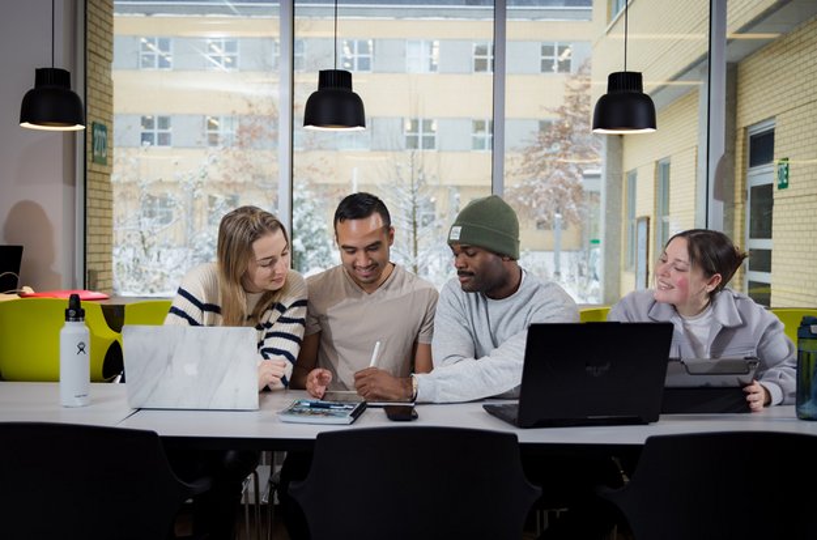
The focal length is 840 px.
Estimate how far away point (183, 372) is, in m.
2.398
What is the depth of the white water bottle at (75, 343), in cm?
247.3
